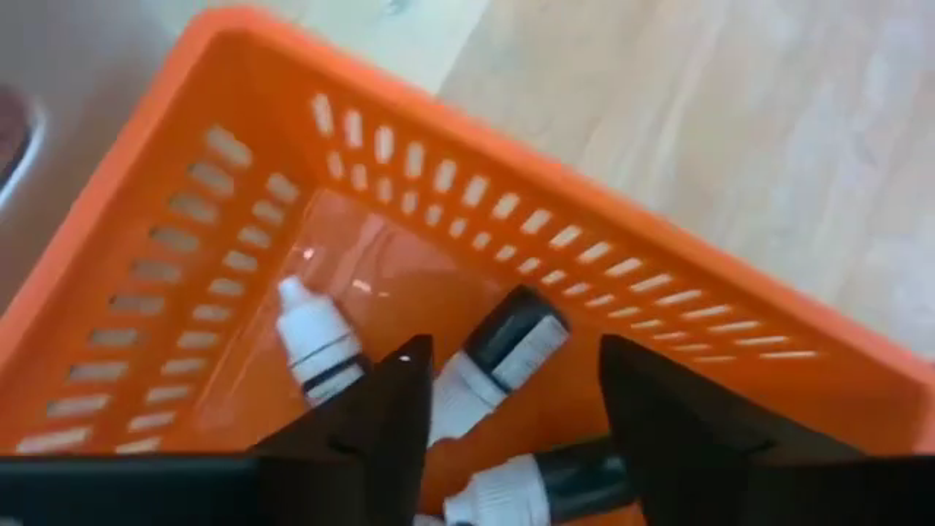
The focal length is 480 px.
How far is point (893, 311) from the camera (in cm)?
15.1
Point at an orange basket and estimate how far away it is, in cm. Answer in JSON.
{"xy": [289, 167], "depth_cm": 11.6}
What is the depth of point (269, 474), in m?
0.037
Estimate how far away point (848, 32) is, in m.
0.159
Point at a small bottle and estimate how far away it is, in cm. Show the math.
Pixel: (520, 333)
Endpoints: (463, 348), (509, 393)
Size in pixels = sqrt((509 - 463)^2 + (393 - 348)^2) = 64 px
Physical size: about 1.6 cm
Depth = focal length * physical size / size in pixels = 480 * 1.6 / 64 = 12.0 cm
